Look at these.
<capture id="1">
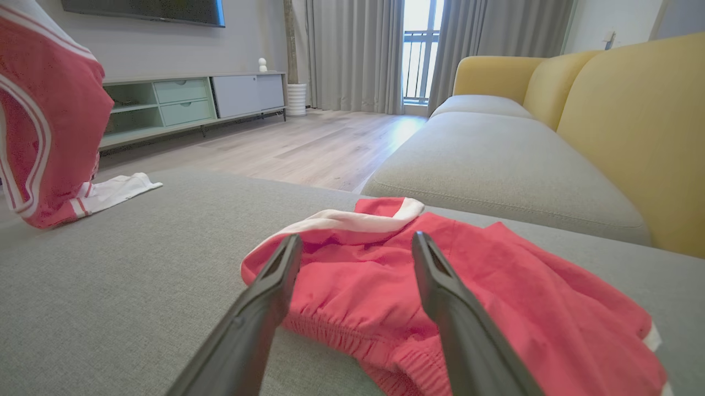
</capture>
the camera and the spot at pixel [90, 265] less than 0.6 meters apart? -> Yes.
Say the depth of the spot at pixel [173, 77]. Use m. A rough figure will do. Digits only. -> 1.8
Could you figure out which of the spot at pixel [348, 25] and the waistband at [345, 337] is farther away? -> spot at pixel [348, 25]
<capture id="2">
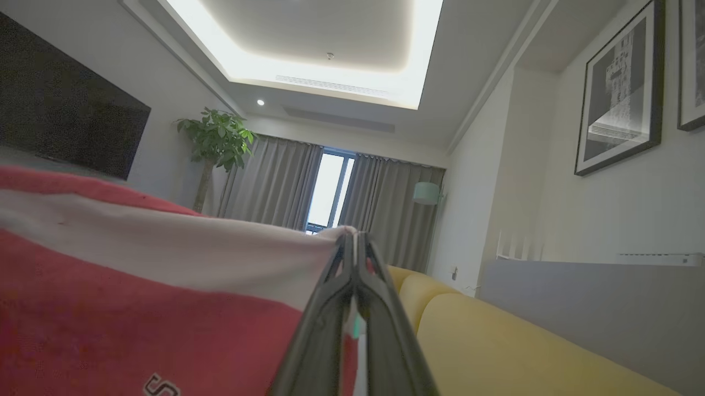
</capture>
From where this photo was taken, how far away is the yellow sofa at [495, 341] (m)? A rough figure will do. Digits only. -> 0.6
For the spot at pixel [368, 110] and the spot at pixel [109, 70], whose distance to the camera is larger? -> spot at pixel [368, 110]
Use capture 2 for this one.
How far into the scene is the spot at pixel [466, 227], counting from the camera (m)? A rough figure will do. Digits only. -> 2.0
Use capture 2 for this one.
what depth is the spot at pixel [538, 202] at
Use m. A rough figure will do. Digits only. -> 1.6
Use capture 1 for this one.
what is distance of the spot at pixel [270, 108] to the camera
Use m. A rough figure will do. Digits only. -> 2.8
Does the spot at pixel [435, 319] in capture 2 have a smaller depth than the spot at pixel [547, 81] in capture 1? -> Yes.
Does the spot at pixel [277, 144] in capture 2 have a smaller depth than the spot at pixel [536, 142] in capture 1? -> No.
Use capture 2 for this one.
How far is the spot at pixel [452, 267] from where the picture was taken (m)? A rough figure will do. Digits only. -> 2.2
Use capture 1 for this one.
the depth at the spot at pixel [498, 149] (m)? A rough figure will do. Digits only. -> 0.7
